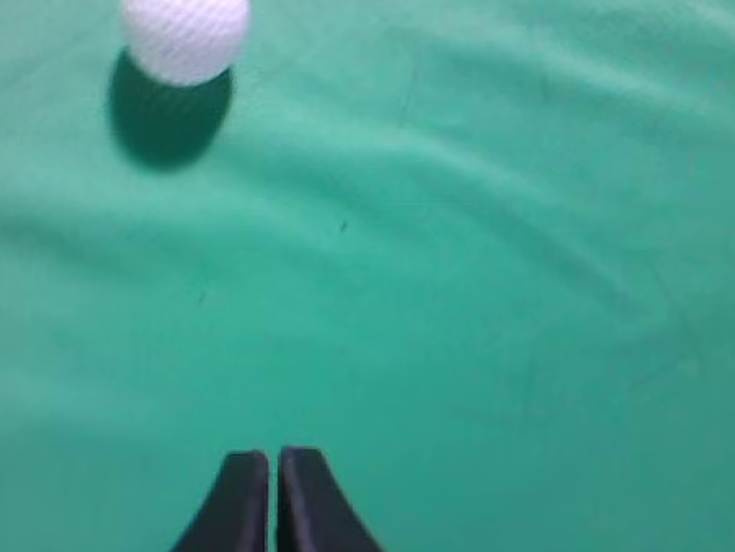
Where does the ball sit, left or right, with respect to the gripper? Left
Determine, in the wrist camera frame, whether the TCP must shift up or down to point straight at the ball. Up
